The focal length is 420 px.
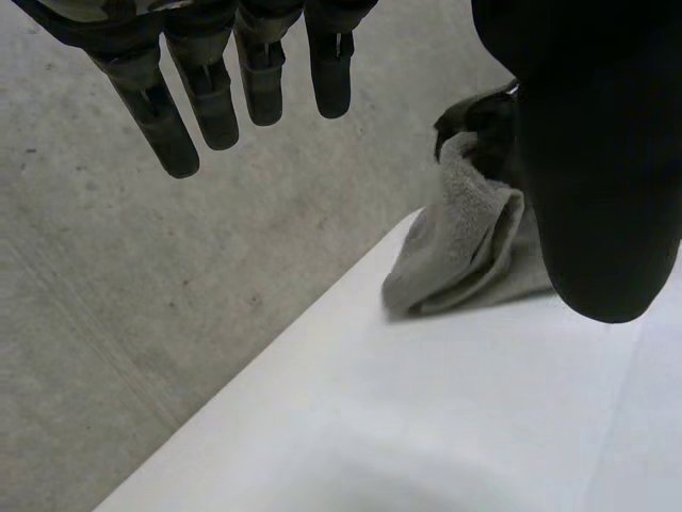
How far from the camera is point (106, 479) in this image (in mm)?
548

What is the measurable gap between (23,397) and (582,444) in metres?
0.598

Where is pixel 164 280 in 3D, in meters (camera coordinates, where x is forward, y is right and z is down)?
(0.628, -0.267, 0.031)

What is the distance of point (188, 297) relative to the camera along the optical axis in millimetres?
645

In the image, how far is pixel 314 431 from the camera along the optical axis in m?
0.407

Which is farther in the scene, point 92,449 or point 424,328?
point 92,449

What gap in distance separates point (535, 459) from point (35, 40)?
0.752 meters

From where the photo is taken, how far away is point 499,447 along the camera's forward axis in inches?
10.85

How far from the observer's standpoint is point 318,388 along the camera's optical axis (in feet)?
1.565

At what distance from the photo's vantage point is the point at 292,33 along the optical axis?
837mm

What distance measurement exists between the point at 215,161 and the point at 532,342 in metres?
0.565

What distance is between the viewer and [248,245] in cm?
71.9

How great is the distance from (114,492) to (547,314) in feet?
1.889

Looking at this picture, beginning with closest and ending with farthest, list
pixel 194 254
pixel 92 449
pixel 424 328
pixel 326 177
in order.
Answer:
1. pixel 424 328
2. pixel 92 449
3. pixel 194 254
4. pixel 326 177

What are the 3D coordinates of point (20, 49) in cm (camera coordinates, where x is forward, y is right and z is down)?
(55.6, -43.0, -28.1)

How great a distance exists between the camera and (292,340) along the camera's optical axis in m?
0.669

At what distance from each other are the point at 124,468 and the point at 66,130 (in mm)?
471

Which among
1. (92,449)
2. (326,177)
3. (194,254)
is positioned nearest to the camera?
(92,449)

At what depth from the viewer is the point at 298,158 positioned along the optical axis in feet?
2.644

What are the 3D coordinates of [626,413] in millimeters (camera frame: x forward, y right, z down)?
(247, 169, 92)

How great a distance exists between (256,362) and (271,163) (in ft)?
1.161

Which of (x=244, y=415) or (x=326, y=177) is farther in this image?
(x=326, y=177)

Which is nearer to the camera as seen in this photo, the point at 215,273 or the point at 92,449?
the point at 92,449
